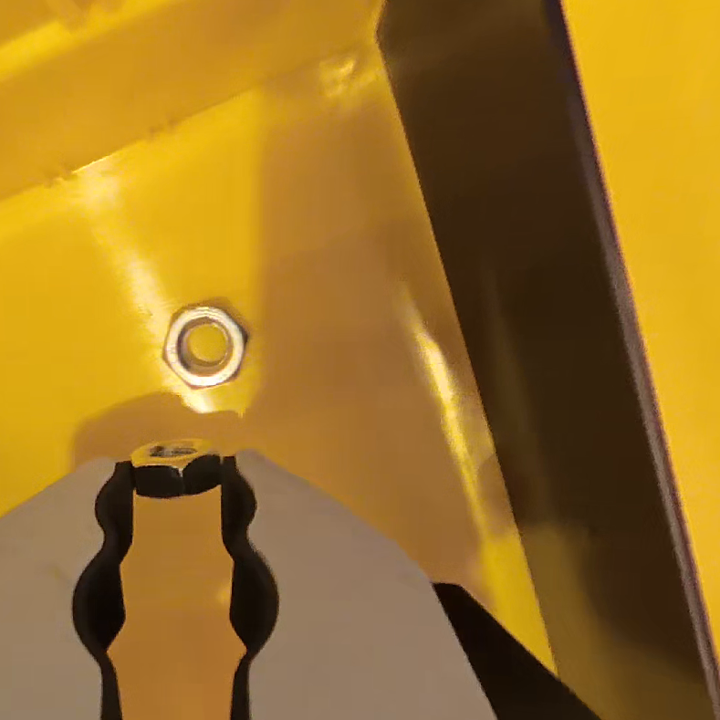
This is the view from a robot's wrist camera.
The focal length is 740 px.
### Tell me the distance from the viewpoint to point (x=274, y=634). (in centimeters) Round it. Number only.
8

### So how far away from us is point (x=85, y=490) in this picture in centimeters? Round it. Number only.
11

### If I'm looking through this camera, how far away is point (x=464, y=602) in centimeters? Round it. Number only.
10

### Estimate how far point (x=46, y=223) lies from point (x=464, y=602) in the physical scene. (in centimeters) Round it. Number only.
12

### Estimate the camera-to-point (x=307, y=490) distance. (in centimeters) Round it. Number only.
12

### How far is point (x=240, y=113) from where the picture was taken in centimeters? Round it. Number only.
16

